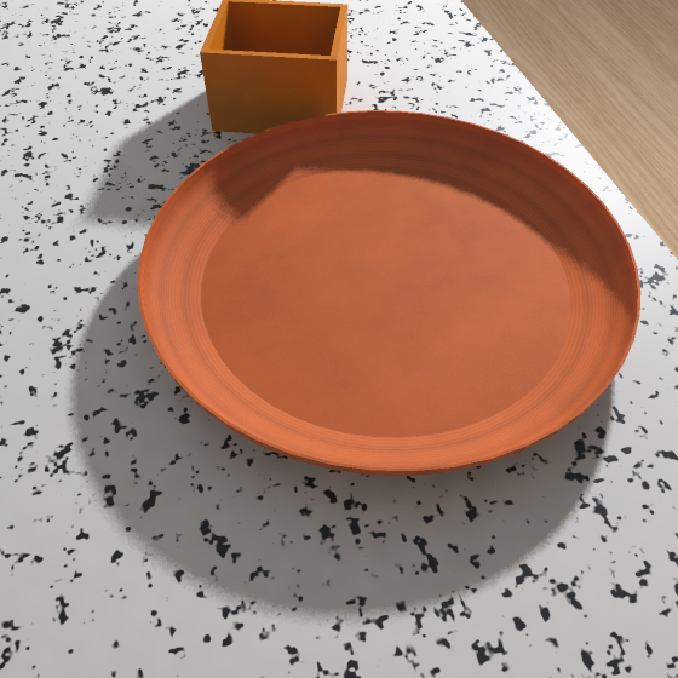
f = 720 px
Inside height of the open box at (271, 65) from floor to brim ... 4 centimeters
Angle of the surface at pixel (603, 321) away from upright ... 63 deg
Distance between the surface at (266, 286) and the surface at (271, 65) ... 13 centimeters
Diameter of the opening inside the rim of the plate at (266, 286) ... 22 centimeters
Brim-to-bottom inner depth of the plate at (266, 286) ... 2 centimeters
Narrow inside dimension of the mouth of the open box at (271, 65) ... 5 centimeters
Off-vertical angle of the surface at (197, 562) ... 90 deg
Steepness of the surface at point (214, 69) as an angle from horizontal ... 90 deg
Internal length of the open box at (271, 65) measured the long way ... 7 centimeters
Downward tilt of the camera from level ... 51 deg
